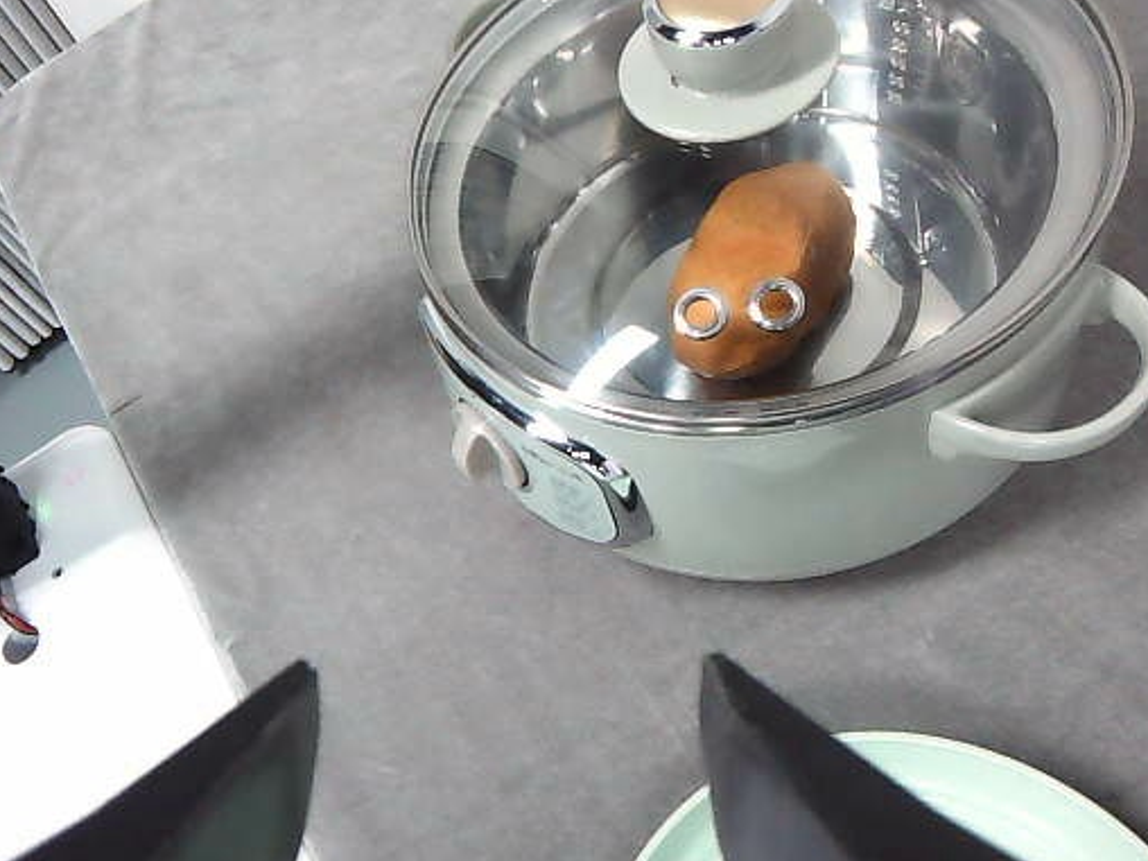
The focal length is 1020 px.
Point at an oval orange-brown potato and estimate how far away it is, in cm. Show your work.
Pixel: (780, 222)
Opposite edges: (712, 375), (817, 165)
Span in pixels = sqrt((817 - 712)**2 + (375 - 165)**2) = 235 px
True span ~ 9.0 cm
Distance from the camera = focal length * true span / span in pixels = 1020 * 9.0 / 235 = 39.1 cm
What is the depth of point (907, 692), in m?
0.380
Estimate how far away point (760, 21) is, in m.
0.301
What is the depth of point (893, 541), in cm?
36.8
